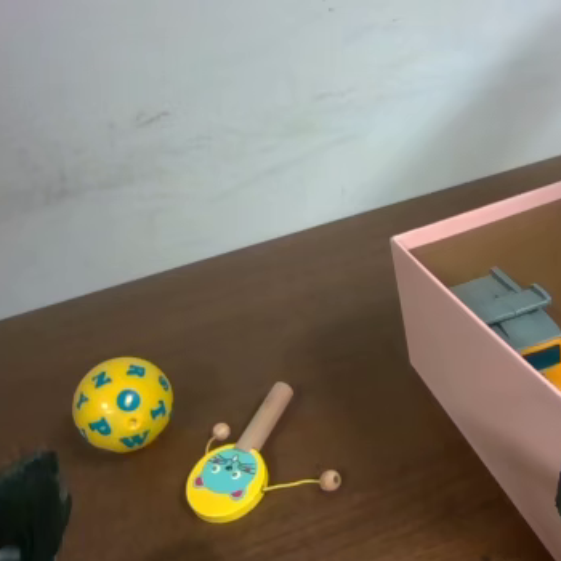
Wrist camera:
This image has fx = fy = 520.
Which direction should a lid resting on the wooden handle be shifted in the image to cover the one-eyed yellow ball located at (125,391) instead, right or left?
left
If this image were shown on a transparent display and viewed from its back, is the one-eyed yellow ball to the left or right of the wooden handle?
right
